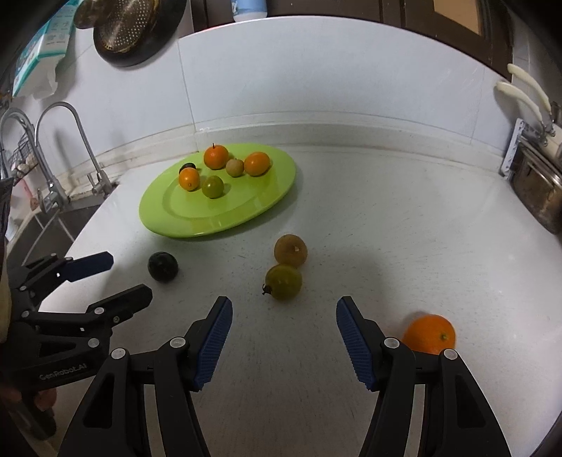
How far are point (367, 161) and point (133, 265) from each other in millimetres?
362

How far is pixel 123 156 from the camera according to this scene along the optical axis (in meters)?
0.38

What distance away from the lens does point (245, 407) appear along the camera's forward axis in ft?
0.37

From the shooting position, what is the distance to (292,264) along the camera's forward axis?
0.18 meters

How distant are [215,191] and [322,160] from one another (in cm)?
17.5

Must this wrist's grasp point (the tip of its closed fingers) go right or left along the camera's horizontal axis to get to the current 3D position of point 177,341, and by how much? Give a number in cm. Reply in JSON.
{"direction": "left", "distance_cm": 4.4}

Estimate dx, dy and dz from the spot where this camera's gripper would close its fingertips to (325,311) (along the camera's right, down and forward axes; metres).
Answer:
(0.031, 0.017, 0.030)

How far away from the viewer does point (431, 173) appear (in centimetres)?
29.6

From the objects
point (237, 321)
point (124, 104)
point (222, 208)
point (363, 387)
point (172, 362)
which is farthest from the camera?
point (124, 104)

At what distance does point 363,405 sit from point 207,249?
19.4cm

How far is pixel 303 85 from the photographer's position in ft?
0.97

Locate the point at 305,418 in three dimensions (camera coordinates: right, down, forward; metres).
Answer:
(0.014, 0.114, 0.105)

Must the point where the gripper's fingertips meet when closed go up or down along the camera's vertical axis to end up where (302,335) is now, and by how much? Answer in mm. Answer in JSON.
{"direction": "down", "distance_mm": 31}

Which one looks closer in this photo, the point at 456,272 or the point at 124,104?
the point at 456,272

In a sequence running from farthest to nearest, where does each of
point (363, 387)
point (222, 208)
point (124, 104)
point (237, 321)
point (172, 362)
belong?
point (124, 104) → point (222, 208) → point (237, 321) → point (363, 387) → point (172, 362)

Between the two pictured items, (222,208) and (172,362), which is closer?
(172,362)

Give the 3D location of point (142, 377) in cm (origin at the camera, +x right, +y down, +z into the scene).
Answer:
(-5.4, 5.2, 5.7)

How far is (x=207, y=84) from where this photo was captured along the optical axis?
293mm

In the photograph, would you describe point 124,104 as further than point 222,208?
Yes

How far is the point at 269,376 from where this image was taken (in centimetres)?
12.7

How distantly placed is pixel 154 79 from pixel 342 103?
36.0 centimetres

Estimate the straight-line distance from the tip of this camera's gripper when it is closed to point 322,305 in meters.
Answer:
0.05

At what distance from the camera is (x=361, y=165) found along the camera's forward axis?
308mm

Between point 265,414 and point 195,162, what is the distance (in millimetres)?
351

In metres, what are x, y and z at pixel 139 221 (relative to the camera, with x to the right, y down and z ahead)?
(-0.203, -0.029, 0.254)

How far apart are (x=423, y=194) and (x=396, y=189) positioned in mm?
43

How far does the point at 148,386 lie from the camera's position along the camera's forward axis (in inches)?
4.56
